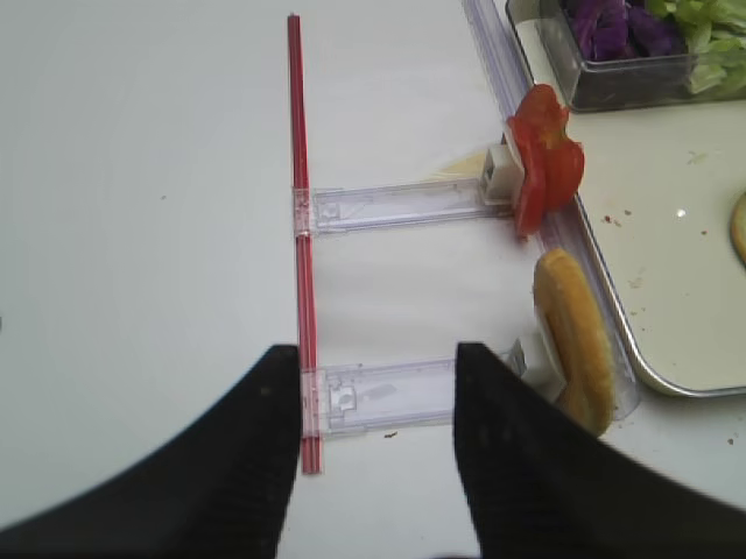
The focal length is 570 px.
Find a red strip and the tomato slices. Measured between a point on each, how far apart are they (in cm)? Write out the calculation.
Red strip: at (301, 233), depth ≈ 39.5 cm
Tomato slices: at (544, 157), depth ≈ 36.5 cm
Gap in the image plane ≈ 16.6 cm
Depth gap = 39.5 - 36.5 = 3.0 cm
Distance = sqrt(gap in the image plane^2 + depth gap^2) = sqrt(16.6^2 + 3.0^2) = 16.9 cm
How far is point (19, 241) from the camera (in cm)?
39.7
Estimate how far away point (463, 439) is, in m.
0.112
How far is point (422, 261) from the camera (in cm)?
38.0
